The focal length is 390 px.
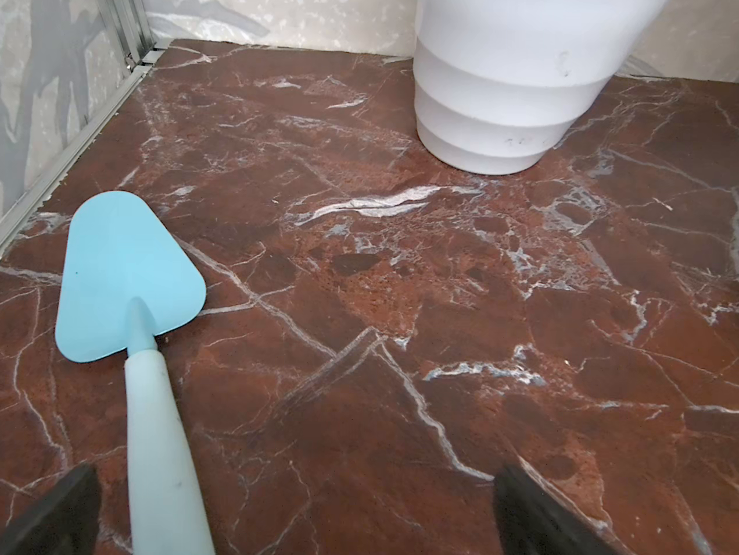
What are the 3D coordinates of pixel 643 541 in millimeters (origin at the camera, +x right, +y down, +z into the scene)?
(99, 91, 169)

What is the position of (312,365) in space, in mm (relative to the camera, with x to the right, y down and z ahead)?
(-29, 39, 187)

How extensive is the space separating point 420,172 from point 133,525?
0.240 m

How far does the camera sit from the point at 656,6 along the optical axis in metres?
0.203

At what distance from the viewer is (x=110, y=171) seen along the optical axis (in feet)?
0.796

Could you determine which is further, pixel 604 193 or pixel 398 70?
pixel 398 70

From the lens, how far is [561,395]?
0.646ft

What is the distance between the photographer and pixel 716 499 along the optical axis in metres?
0.182

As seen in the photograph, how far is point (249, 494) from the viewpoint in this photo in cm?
15.2

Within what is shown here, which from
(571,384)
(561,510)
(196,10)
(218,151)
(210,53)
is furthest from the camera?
(196,10)

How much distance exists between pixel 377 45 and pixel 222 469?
388 mm

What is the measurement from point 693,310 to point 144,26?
50.0cm

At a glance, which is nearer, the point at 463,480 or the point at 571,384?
the point at 463,480

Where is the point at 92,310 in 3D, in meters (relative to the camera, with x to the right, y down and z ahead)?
(-0.138, 0.016, 0.174)

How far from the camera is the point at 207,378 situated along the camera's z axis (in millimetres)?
175

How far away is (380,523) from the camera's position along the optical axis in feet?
0.510

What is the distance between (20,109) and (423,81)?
31.9 centimetres

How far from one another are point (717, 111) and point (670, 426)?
0.901ft

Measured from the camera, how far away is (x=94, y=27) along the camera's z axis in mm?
339

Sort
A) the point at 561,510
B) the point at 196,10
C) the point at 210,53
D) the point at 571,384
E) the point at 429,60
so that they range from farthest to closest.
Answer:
the point at 196,10 > the point at 210,53 > the point at 429,60 > the point at 571,384 > the point at 561,510

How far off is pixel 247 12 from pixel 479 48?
0.283 meters

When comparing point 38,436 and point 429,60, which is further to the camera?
point 429,60

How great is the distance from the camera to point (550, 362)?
0.206m
